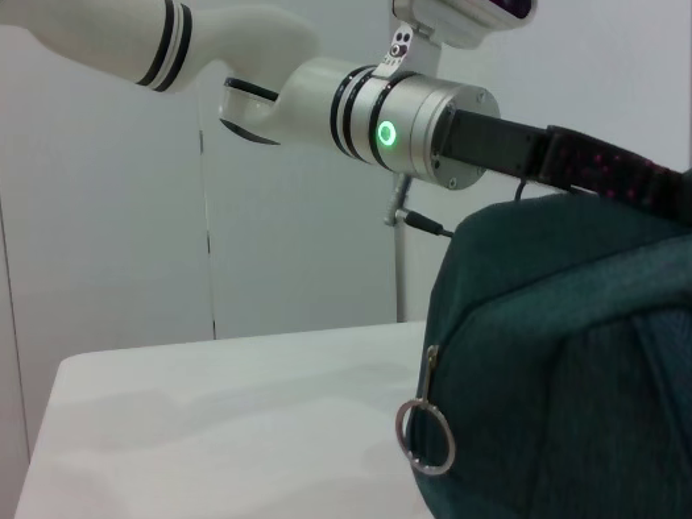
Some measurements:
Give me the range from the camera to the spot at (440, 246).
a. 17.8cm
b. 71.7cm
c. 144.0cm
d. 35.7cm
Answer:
c
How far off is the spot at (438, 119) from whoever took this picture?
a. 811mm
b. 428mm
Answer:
b
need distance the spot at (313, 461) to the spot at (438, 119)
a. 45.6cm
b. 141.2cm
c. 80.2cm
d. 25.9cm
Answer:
d
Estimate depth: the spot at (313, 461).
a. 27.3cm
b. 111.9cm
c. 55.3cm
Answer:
c
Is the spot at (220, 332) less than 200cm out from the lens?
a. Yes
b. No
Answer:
a
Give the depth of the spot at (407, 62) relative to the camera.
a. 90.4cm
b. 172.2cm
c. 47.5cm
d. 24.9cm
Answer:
c
